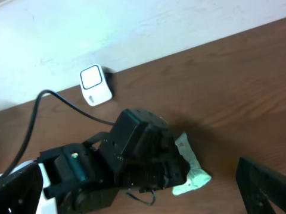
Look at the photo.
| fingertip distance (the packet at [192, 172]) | 32.9 cm. |
